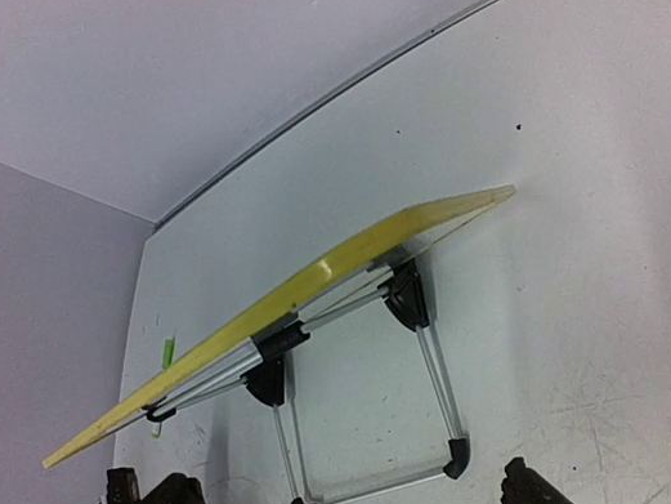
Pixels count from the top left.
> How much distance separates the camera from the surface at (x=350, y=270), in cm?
I'd estimate 9.5 cm.
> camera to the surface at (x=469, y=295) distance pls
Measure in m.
Maybe 0.281 m.
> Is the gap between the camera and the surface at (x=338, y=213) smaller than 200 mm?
Nope.
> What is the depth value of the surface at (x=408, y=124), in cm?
Depth: 38.2 cm.
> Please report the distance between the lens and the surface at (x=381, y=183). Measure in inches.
Roughly 15.0 in.
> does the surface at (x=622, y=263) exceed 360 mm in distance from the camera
Nope.
